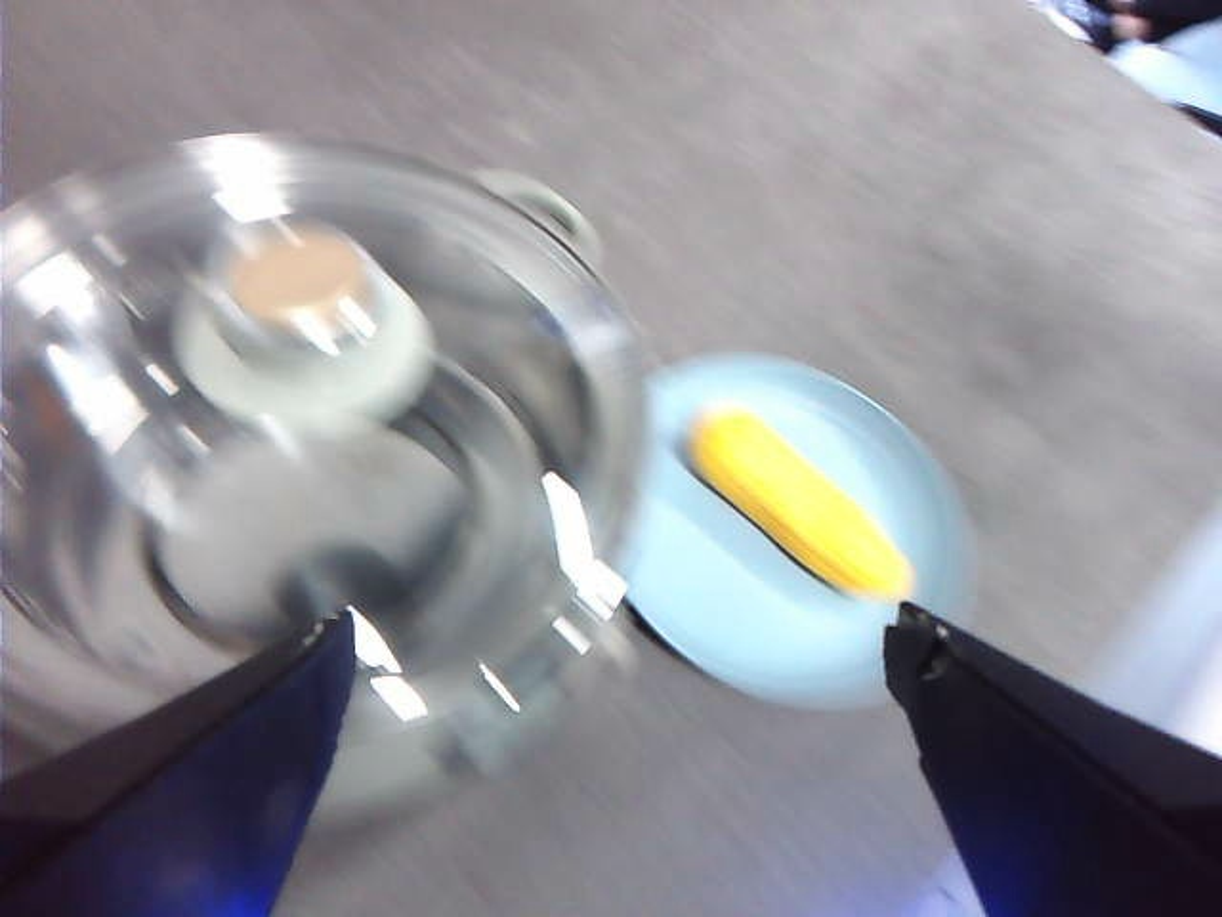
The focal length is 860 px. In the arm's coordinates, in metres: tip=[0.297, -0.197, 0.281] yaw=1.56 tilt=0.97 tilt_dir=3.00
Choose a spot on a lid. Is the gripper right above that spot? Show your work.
Lid: pixel (289, 383)
Where the gripper would land: (504, 896)
Error right in the picture ~ -0.085 m
Error up in the picture ~ 0.118 m
Picture right, in the arm's axes = (cos(yaw), sin(yaw)) = (cos(1.56), sin(1.56)) = (0.011, 1.000)
Picture up, in the arm's axes = (-sin(yaw), cos(yaw)) = (-1.000, 0.011)
Move = error right * picture right + error up * picture up = -0.085 * (0.011, 1.000) + 0.118 * (-1.000, 0.011) = (-0.119, -0.084) m
New position = tip + move = (0.297, -0.197) + (-0.119, -0.084) = (0.178, -0.281) m
Distance to move = sqrt((-0.119)**2 + (-0.084)**2) = 0.146 m
Lined up (within 0.02 m)? 0.146 >= 0.02, so no
